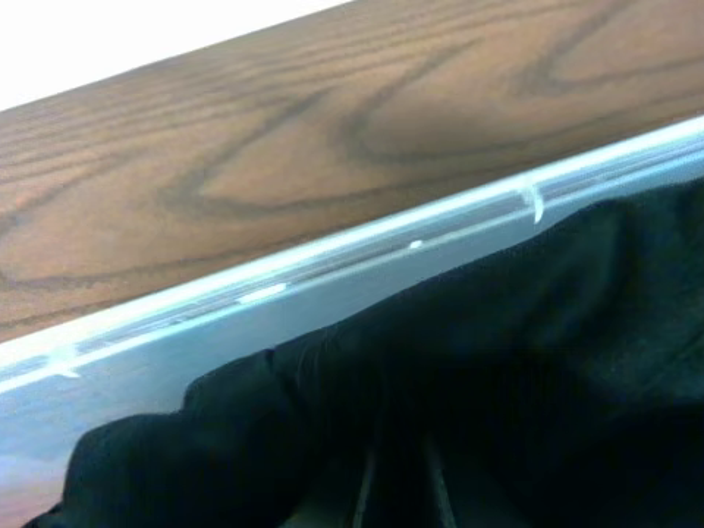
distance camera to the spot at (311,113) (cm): 26
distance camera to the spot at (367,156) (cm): 25
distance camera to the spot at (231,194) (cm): 25
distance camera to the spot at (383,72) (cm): 27
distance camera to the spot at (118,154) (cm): 27
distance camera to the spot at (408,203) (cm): 23
